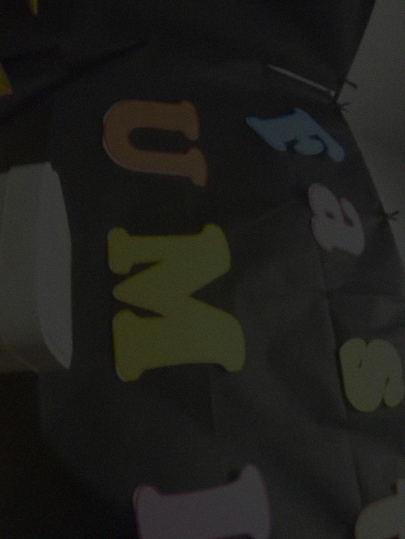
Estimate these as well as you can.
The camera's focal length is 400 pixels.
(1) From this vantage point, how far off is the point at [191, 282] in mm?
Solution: around 867 millimeters
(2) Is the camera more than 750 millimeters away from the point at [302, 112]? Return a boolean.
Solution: true
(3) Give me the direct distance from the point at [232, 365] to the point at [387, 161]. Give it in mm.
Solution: around 1828 millimeters
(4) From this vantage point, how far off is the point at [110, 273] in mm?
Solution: around 827 millimeters
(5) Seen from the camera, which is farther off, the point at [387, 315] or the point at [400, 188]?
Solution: the point at [400, 188]
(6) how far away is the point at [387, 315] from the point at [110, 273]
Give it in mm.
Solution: around 887 millimeters
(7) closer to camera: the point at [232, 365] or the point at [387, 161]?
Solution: the point at [232, 365]
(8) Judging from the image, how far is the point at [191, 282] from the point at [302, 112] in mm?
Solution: around 913 millimeters
